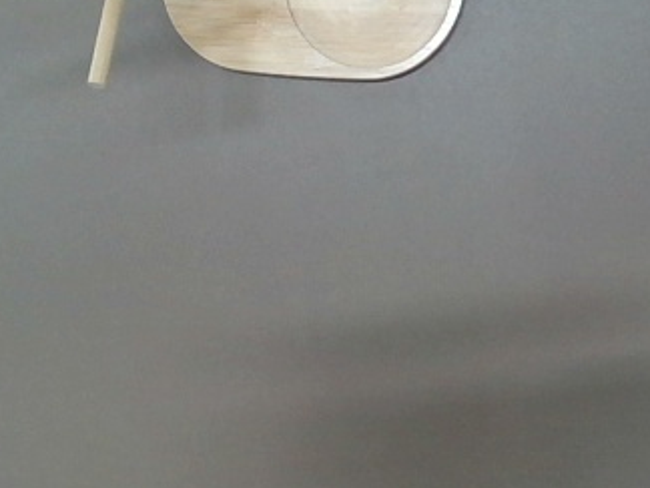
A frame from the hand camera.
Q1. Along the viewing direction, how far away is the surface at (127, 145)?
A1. 61.3 centimeters

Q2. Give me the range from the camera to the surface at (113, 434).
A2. 64.9 centimeters

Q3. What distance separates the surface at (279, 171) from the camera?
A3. 59.1 centimeters

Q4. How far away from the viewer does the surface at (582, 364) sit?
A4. 56.4 centimeters

